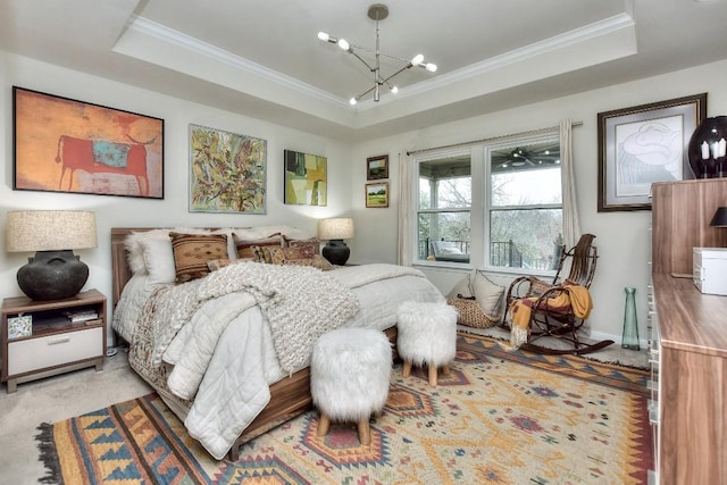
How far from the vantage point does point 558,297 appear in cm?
305

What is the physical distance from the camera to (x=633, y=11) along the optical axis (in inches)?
89.4

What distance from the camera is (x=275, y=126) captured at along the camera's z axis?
4.38 m

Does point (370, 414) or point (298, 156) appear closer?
point (370, 414)

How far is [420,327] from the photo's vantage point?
240 centimetres

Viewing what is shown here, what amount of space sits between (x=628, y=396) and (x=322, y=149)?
4.24 meters

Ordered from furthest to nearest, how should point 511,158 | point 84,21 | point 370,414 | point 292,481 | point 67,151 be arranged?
point 511,158 > point 67,151 > point 84,21 > point 370,414 > point 292,481

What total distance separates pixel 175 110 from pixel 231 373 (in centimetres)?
297

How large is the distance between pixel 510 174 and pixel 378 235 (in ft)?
6.44

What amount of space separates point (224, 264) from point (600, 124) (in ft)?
11.9

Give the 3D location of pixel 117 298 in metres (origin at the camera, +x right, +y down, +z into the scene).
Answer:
(-2.15, 0.49, 3.07)

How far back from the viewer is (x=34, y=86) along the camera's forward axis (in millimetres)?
2738

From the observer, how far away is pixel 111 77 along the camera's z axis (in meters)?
3.08

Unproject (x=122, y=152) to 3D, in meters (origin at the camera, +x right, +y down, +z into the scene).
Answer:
(-2.17, -0.81, 3.16)

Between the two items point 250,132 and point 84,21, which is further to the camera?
point 250,132

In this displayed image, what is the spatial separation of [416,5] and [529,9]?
85 centimetres

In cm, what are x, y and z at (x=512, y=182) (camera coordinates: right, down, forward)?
(172, -69, 404)

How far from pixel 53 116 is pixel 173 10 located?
1292 mm

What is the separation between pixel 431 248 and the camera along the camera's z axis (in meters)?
4.77

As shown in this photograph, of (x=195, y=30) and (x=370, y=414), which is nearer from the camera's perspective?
(x=370, y=414)

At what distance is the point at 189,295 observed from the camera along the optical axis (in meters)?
2.00

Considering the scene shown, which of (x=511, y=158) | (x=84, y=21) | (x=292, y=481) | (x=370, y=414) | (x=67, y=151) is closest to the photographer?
(x=292, y=481)

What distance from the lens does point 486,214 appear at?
4160 mm
